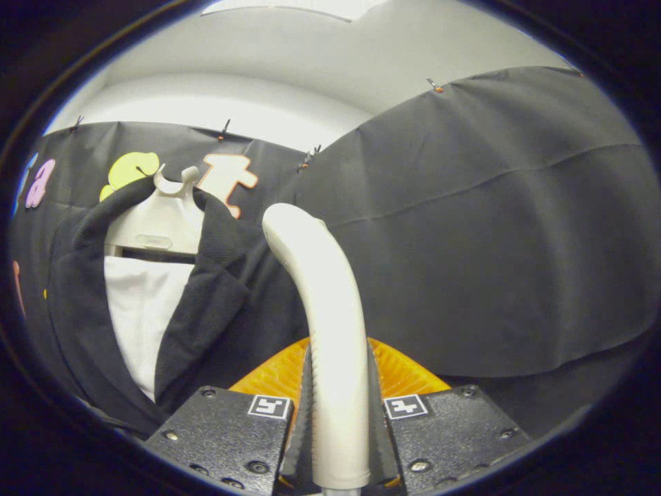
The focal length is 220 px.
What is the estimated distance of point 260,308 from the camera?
0.196m

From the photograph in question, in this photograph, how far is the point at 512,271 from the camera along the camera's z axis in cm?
22.5

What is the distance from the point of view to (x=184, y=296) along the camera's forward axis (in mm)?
154

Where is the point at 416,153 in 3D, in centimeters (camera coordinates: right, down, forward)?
(16.6, -21.2, 37.4)

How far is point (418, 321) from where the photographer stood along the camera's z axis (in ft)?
1.069

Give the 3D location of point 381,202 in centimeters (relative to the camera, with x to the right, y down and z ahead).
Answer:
(10.2, -10.4, 43.0)

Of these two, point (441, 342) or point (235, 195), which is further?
point (235, 195)

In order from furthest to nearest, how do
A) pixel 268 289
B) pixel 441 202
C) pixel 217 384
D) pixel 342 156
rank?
1. pixel 342 156
2. pixel 441 202
3. pixel 268 289
4. pixel 217 384

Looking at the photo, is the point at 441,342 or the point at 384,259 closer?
the point at 441,342

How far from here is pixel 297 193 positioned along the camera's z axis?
0.726m

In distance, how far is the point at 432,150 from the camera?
0.347m

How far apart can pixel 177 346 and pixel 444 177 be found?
44.3 cm

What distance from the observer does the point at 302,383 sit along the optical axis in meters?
0.084

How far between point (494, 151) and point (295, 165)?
0.668m

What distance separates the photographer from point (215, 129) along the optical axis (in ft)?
1.892

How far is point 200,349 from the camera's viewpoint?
141 mm

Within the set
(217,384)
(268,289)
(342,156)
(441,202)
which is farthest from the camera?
(342,156)

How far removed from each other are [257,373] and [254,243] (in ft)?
0.566

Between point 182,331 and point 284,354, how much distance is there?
0.103 m

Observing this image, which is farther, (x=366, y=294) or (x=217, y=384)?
(x=366, y=294)

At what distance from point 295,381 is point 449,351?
29.7 centimetres

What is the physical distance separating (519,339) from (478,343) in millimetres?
67

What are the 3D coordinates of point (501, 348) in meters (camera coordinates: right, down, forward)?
(0.240, 0.166, 0.210)
